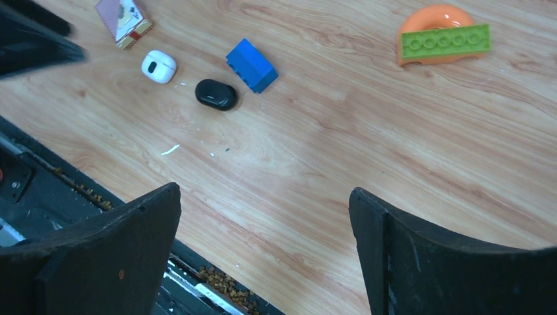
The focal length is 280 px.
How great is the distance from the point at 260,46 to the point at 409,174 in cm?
27.7

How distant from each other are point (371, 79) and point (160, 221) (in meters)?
0.342

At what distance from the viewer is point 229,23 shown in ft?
1.437

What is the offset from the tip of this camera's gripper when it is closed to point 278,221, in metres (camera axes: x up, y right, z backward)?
(-0.073, 0.009, -0.241)

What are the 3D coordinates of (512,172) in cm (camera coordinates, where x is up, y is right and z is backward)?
(-1.9, 28.2, -33.3)

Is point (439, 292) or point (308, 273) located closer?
point (439, 292)

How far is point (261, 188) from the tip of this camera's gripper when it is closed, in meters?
0.253

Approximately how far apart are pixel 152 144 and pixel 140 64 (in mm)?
140

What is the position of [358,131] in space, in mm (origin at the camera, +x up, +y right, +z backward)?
(33, 111, -378)

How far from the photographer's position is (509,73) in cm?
34.3

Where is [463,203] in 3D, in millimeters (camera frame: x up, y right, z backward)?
(-58, 229, -341)

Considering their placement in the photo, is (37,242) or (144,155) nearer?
(37,242)

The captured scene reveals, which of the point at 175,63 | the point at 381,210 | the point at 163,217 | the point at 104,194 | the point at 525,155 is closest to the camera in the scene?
the point at 381,210

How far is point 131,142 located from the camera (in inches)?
18.00

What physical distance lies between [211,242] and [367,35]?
14.41 inches

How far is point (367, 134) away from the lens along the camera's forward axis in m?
0.375

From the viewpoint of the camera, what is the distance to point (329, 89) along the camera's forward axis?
0.392 meters

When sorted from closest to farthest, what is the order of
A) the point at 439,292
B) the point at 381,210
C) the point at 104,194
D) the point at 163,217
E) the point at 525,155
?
the point at 439,292 < the point at 381,210 < the point at 163,217 < the point at 525,155 < the point at 104,194

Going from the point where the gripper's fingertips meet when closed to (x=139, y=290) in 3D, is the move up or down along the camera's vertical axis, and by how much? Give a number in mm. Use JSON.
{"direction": "down", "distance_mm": 31}

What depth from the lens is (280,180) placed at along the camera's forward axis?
395mm

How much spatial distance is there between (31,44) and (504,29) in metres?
0.515

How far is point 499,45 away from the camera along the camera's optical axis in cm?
34.9

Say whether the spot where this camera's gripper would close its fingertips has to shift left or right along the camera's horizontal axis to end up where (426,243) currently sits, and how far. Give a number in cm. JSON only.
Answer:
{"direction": "right", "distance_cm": 4.4}

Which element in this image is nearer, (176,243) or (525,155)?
(525,155)

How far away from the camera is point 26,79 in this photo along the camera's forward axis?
0.525m

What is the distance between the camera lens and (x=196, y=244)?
414mm

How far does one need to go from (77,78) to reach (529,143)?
0.687 meters
